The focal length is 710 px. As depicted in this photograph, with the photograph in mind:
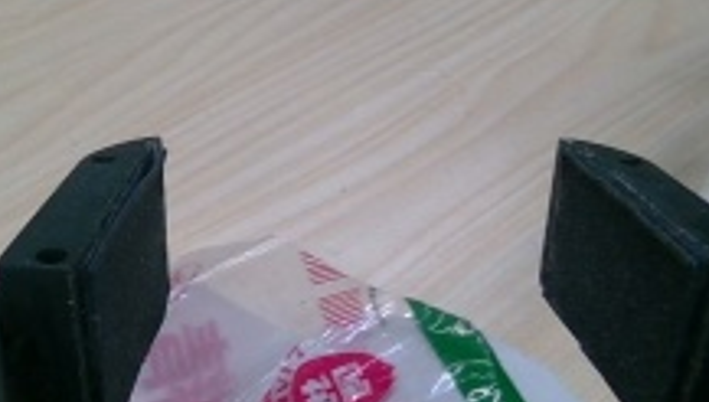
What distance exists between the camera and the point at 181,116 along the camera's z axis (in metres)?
0.264

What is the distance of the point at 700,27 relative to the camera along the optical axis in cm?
30.8

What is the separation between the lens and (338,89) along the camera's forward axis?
27.5 cm

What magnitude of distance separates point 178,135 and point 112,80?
0.141 ft

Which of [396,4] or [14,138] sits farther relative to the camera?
[396,4]

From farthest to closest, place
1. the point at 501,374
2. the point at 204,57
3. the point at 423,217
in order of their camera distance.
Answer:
the point at 204,57
the point at 423,217
the point at 501,374

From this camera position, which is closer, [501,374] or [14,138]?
[501,374]

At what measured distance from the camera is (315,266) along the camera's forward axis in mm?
166

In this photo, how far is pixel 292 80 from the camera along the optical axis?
0.278m

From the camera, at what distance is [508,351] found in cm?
16.7

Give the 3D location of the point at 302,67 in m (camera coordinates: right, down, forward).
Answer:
(-0.021, -0.054, 0.283)

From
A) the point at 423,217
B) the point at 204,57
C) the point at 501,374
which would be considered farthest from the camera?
the point at 204,57

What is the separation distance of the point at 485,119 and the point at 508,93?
0.73 inches

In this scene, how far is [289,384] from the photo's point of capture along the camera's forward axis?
0.527 feet

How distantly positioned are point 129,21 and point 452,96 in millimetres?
142

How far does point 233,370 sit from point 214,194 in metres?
0.091

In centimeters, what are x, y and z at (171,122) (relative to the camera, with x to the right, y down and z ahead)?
(-6.9, -2.9, 26.1)

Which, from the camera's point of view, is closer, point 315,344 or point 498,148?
point 315,344

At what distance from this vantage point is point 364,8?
31.0 cm

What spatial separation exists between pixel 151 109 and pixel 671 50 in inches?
8.28

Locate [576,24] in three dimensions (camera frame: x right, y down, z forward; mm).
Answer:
(94, -75, 307)

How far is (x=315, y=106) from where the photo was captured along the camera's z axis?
26.8 cm

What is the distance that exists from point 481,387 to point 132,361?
94 millimetres
